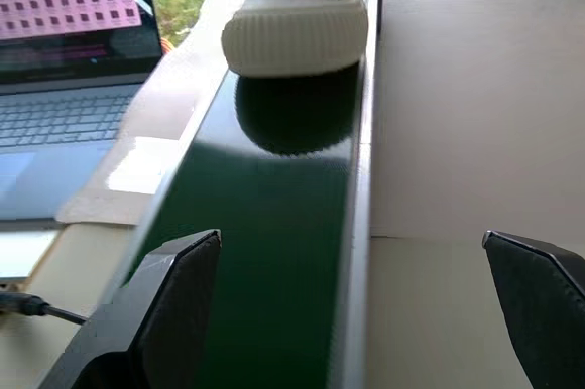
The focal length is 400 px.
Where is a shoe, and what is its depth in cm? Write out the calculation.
Location: (293, 27)
Edge pixels: (224, 29), (367, 29)
Apparent size = 367 - 224 = 143 px
True size ≈ 9.2 cm
Depth = focal length × true size / apparent size = 400 × 9.2 / 143 = 25.7 cm
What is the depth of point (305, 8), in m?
0.24
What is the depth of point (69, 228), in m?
0.23
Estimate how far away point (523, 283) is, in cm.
8.5
